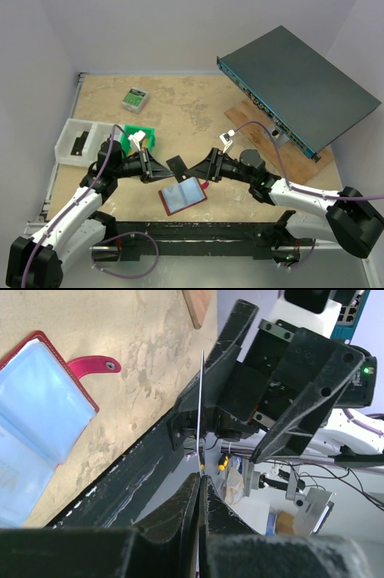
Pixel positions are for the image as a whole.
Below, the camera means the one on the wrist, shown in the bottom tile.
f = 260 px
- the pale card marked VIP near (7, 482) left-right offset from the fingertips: 15.8 cm left
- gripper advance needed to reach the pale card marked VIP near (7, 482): 2.8 cm
